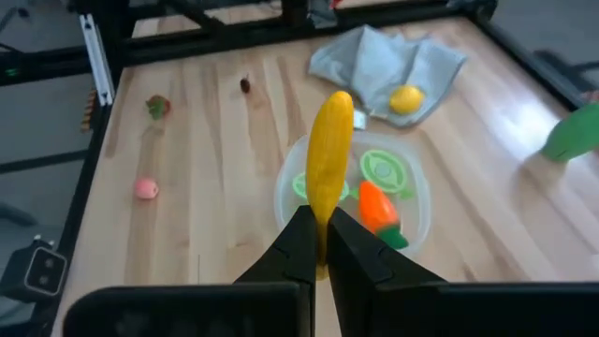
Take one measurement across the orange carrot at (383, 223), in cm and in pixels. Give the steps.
Real size: about 8.3 cm
Endpoints: (359, 187), (400, 248)
Size in the image = sqrt((400 - 359)^2 + (248 - 187)^2) = 73 px
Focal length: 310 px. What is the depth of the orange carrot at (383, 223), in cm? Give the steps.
Depth = focal length * real size / size in the image = 310 * 8.3 / 73 = 35.2 cm
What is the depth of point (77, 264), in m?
0.363
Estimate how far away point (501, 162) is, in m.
0.427
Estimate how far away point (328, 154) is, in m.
0.101
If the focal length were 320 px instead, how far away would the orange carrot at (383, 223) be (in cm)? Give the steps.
Depth = focal length * real size / size in the image = 320 * 8.3 / 73 = 36.4 cm
